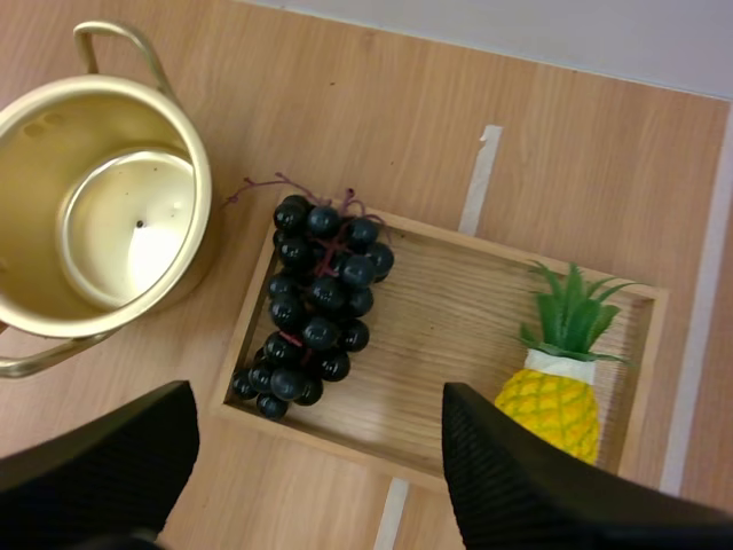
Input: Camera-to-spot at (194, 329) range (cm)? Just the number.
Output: 32.5
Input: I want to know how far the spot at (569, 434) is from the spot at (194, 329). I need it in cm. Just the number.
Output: 25.6
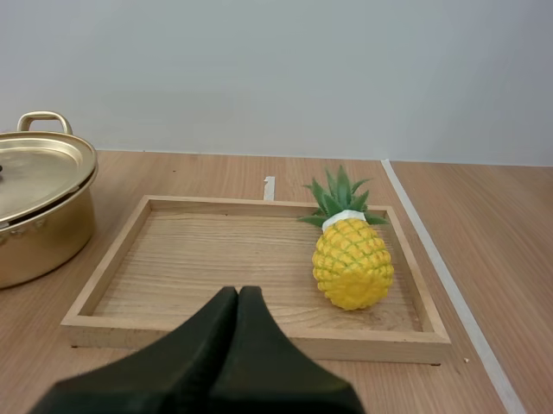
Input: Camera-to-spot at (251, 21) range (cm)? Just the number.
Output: 38.7
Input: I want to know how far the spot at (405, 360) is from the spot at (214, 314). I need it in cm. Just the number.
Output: 19.6
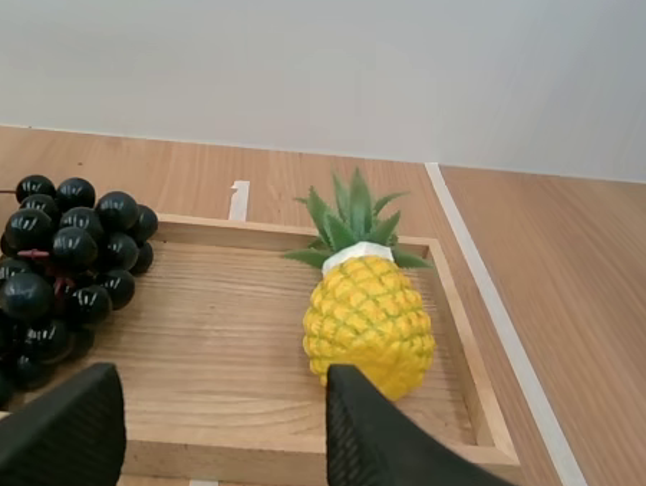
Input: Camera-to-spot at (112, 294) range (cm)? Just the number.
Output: 25.8
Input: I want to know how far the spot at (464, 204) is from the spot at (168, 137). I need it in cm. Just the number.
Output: 25.6
